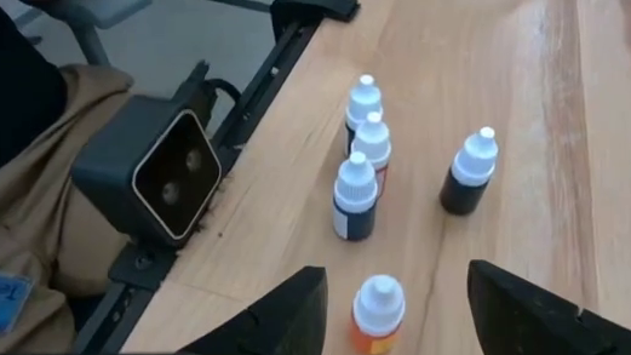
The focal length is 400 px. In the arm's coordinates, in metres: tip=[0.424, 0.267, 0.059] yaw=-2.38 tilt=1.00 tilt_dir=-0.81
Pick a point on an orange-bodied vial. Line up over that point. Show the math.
Orange-bodied vial: pixel (379, 298)
Going straight down, the gripper lands at: (394, 302)
Offset right in the picture ~ -0.006 m
Offset up in the picture ~ 0.000 m
Picture right, in the arm's axes = (cos(yaw), sin(yaw)) = (cos(-2.38), sin(-2.38)) = (-0.724, -0.690)
Picture up, in the arm's axes = (-sin(yaw), cos(yaw)) = (0.690, -0.724)
Move = offset right * picture right + offset up * picture up = -0.006 * (-0.724, -0.690) + 0.000 * (0.690, -0.724) = (0.004, 0.004) m
Target = tip + move = (0.424, 0.267) + (0.004, 0.004) = (0.428, 0.271) m
Distance to move = sqrt(0.004**2 + 0.004**2) = 0.006 m
Lined up before the move (within 0.02 m)? 0.006 < 0.02, so yes
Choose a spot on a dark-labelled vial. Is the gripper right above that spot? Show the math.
Dark-labelled vial: pixel (469, 176)
Going straight down, the gripper lands at: (394, 302)
Offset right in the picture ~ 0.036 m
Offset up in the picture ~ 0.064 m
Picture right, in the arm's axes = (cos(yaw), sin(yaw)) = (cos(-2.38), sin(-2.38)) = (-0.724, -0.690)
Picture up, in the arm's axes = (-sin(yaw), cos(yaw)) = (0.690, -0.724)
Move = offset right * picture right + offset up * picture up = 0.036 * (-0.724, -0.690) + 0.064 * (0.690, -0.724) = (0.018, -0.071) m
Target = tip + move = (0.424, 0.267) + (0.018, -0.071) = (0.442, 0.196) m
Distance to move = sqrt(0.018**2 + (-0.071)**2) = 0.073 m
Lined up (within 0.02 m)? 0.073 >= 0.02, so no
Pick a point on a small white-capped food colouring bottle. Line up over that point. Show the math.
Small white-capped food colouring bottle: pixel (355, 188)
Going straight down, the gripper lands at: (394, 302)
Offset right in the picture ~ -0.014 m
Offset up in the picture ~ 0.048 m
Picture right, in the arm's axes = (cos(yaw), sin(yaw)) = (cos(-2.38), sin(-2.38)) = (-0.724, -0.690)
Picture up, in the arm's axes = (-sin(yaw), cos(yaw)) = (0.690, -0.724)
Move = offset right * picture right + offset up * picture up = -0.014 * (-0.724, -0.690) + 0.048 * (0.690, -0.724) = (0.043, -0.025) m
Target = tip + move = (0.424, 0.267) + (0.043, -0.025) = (0.467, 0.242) m
Distance to move = sqrt(0.043**2 + (-0.025)**2) = 0.050 m
Lined up before the move (within 0.02 m)? 0.050 >= 0.02, so no
